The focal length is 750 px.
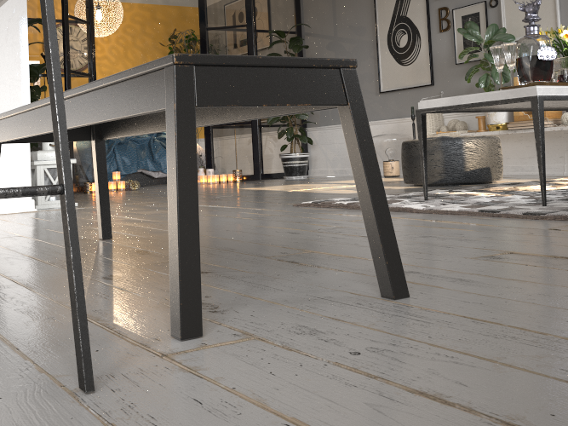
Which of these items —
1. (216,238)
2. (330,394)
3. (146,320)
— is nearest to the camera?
(330,394)

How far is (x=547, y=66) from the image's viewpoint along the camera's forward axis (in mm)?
3191

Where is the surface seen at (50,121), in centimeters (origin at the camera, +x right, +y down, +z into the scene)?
(-59, -23, 189)

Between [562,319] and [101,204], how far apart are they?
1.92 metres

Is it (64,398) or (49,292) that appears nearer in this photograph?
(64,398)

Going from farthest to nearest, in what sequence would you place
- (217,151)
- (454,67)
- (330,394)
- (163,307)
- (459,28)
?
(217,151)
(454,67)
(459,28)
(163,307)
(330,394)

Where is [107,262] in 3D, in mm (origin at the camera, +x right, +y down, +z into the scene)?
(-499, 139, 2160)

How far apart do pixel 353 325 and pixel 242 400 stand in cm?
37

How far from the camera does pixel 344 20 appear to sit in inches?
333

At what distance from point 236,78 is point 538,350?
2.12ft

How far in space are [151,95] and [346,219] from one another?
190cm

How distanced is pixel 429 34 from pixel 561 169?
6.41ft

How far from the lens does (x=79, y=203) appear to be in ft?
18.4

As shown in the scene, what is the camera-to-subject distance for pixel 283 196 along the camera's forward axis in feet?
16.8

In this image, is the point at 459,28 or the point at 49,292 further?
the point at 459,28

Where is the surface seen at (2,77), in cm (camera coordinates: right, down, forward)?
(-178, -85, 467)

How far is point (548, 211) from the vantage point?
2.83 m

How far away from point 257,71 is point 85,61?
673 cm

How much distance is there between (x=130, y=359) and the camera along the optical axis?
1.10 m

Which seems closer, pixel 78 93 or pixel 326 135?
pixel 78 93

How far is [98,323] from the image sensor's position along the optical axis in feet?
4.44

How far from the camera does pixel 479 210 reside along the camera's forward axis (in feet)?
9.91

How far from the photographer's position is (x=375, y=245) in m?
1.43
